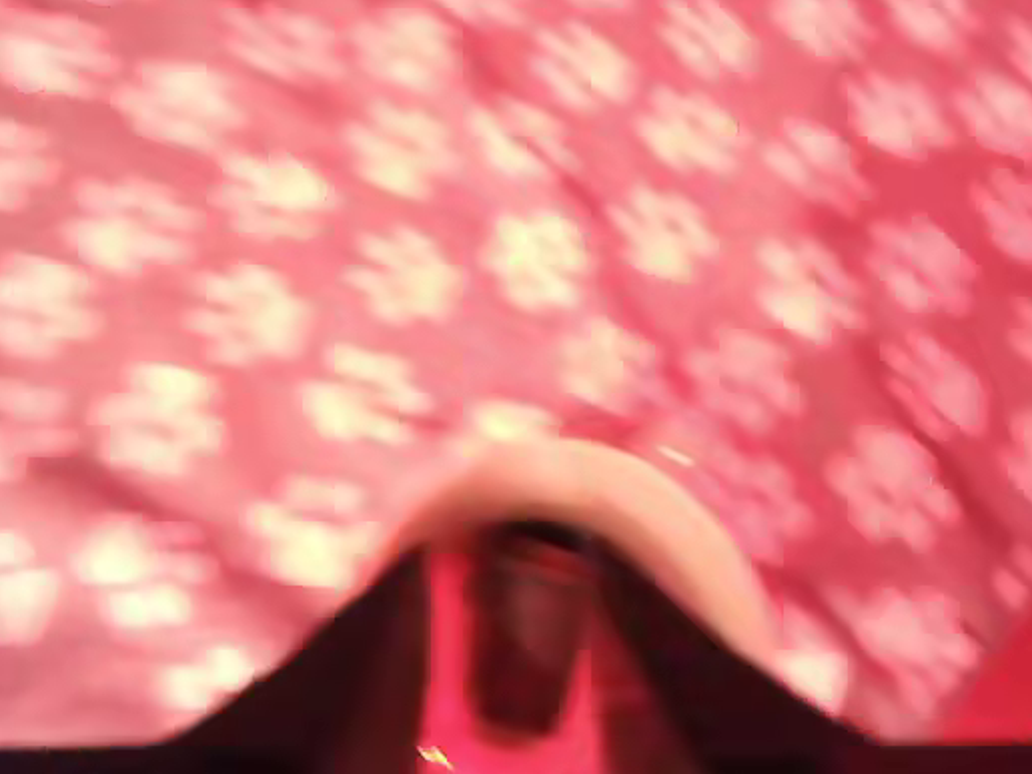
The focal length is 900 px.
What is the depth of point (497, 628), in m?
0.22
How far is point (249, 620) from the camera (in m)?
0.24
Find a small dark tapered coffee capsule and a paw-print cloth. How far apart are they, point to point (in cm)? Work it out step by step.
Small dark tapered coffee capsule: pixel (532, 582), depth ~ 21.8 cm
Paw-print cloth: pixel (251, 199), depth ~ 28.4 cm
Offset across the image ~ 13.4 cm
Depth offset = 28.4 - 21.8 = 6.6 cm
Distance = sqrt(offset across the image**2 + depth offset**2) = sqrt(13.4**2 + 6.6**2) = 14.9 cm
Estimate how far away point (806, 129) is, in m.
0.31
